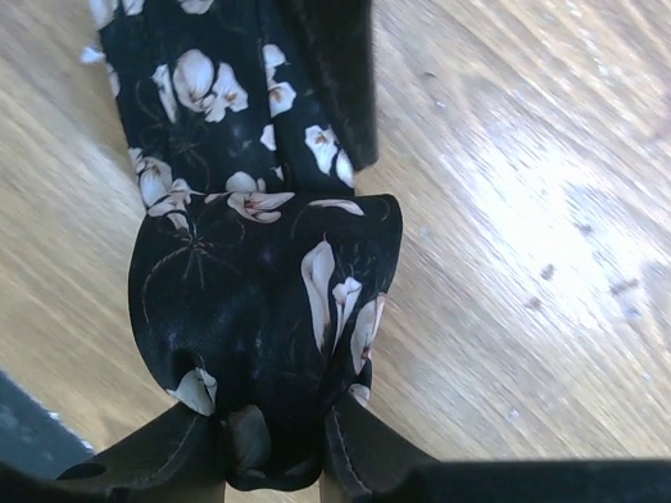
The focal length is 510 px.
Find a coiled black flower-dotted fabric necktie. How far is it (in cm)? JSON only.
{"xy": [263, 263], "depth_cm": 9.3}
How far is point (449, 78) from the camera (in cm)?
14.7
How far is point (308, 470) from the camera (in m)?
0.103
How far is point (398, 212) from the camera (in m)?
0.108
